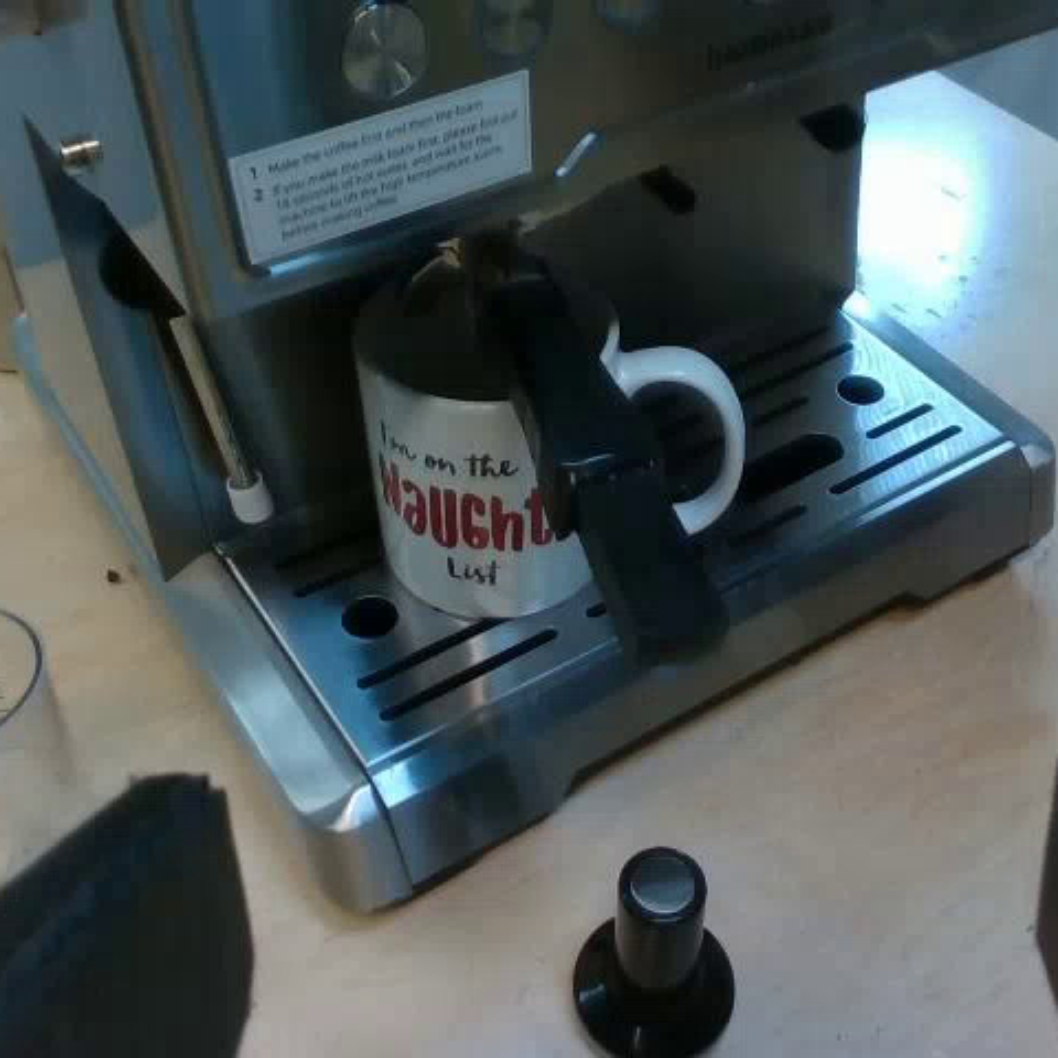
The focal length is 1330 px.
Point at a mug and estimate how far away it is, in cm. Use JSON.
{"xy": [468, 477], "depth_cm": 39.8}
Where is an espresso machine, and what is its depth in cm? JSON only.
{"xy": [543, 133], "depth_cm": 30.0}
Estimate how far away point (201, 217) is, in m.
0.27
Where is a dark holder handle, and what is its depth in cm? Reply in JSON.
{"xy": [611, 510], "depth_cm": 28.9}
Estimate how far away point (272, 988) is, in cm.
41.6
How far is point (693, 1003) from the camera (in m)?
0.40
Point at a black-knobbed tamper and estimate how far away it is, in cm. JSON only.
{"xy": [655, 951], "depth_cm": 37.4}
